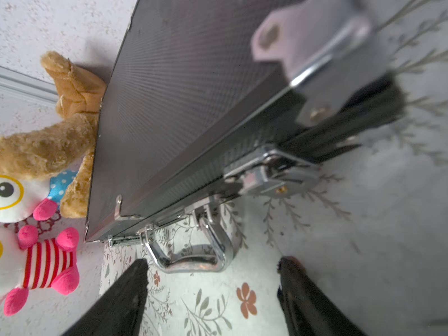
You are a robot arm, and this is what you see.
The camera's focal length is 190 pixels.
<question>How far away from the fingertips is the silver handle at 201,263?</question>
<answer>About 4.8 cm</answer>
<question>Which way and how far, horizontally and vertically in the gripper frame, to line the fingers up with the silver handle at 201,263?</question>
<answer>0.9 cm to the left, 3.5 cm down</answer>
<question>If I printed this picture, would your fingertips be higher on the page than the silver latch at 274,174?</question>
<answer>No</answer>
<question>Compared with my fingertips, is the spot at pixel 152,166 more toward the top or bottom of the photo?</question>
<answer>Top</answer>
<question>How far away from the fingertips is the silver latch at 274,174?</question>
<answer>About 5.8 cm</answer>
